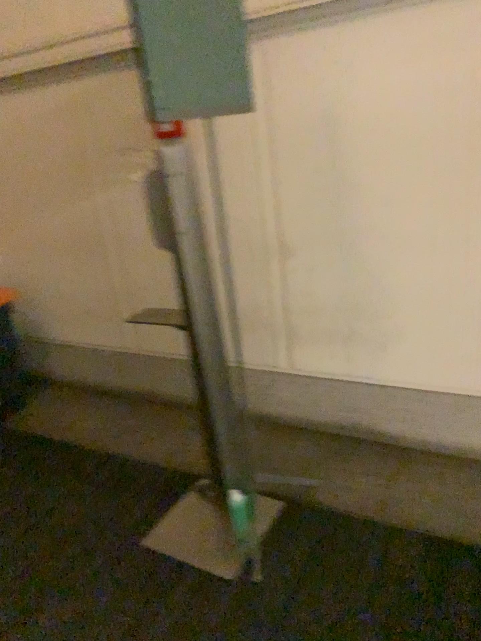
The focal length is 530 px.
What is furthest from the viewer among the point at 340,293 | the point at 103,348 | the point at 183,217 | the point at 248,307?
the point at 103,348

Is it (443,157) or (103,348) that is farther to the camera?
(103,348)

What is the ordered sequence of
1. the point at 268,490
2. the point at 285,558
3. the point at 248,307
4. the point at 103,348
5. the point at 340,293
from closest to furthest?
the point at 285,558 < the point at 268,490 < the point at 340,293 < the point at 248,307 < the point at 103,348

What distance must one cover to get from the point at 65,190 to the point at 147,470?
1.50 metres

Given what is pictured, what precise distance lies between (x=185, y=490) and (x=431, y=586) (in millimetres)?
986

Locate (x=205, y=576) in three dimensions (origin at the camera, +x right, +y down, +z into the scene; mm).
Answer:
(-112, 868, 1744)

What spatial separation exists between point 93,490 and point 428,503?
4.44 feet

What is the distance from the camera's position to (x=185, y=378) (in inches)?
112

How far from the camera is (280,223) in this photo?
2215 millimetres

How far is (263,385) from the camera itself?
2580 mm

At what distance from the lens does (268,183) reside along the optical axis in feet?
7.13

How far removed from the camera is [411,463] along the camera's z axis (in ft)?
7.07

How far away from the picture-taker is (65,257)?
2955 mm

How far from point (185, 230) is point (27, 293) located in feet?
6.74

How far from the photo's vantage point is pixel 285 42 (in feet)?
6.37

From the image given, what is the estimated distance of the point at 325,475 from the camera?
2.14 meters

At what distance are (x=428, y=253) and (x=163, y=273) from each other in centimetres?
128

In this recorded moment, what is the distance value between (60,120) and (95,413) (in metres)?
1.53

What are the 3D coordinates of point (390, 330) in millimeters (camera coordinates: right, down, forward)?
(613, 69, 2135)

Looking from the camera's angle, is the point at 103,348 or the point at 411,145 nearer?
the point at 411,145

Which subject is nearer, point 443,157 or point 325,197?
point 443,157

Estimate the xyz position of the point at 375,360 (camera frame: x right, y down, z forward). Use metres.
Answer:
(0.57, 0.20, 2.22)

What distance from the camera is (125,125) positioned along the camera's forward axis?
243 cm
